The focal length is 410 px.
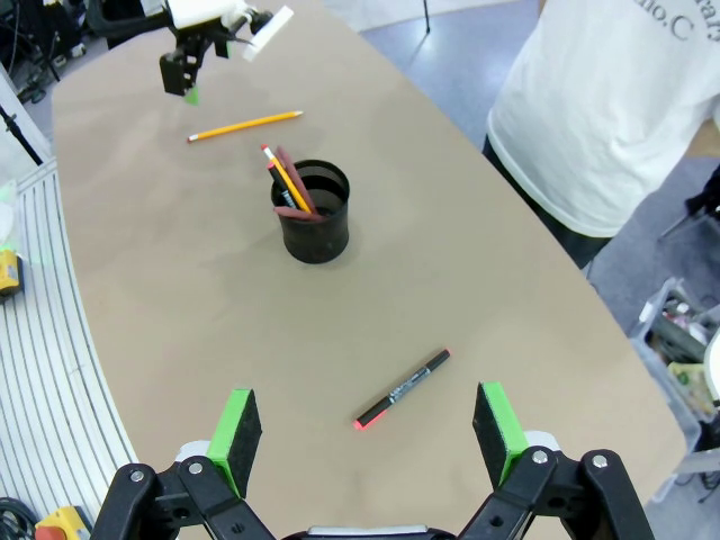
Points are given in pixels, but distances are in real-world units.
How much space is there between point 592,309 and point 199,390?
0.50m

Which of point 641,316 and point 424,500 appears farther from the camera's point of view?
point 641,316

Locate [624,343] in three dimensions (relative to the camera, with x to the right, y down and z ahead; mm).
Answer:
(355, 83, 462)

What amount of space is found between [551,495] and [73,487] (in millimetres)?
701

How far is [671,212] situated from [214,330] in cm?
229.5

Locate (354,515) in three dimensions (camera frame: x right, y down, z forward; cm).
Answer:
(-0.5, 24.8, 38.3)

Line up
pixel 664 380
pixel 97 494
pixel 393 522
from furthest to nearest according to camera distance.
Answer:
pixel 664 380 → pixel 97 494 → pixel 393 522

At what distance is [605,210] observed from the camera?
613 mm

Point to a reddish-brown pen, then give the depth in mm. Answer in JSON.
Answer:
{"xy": [296, 178], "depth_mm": 422}

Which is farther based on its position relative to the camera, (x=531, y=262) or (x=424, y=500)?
(x=531, y=262)

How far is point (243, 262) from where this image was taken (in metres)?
0.49

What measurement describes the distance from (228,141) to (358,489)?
0.50 m

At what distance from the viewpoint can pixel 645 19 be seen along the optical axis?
0.35 metres

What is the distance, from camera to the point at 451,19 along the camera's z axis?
228.6 cm

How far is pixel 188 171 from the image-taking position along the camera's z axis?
0.54 metres

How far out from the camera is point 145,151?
1.833 feet

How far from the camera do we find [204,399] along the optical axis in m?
0.42

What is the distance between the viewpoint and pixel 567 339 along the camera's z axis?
46.4 centimetres

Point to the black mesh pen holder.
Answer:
(315, 212)
